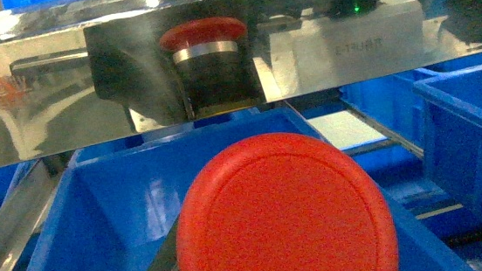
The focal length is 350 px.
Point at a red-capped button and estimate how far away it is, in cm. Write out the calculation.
Position in the image: (286, 235)
Edges: (178, 229), (394, 229)
Span in pixels = 394 - 178 = 216 px
Real span ≈ 4.0 cm
Depth = focal length * real span / span in pixels = 350 * 4.0 / 216 = 6.5 cm
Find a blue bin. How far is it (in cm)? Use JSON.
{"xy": [472, 156], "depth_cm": 48.5}
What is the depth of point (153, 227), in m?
0.587
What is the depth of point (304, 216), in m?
0.064
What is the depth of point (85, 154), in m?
0.614
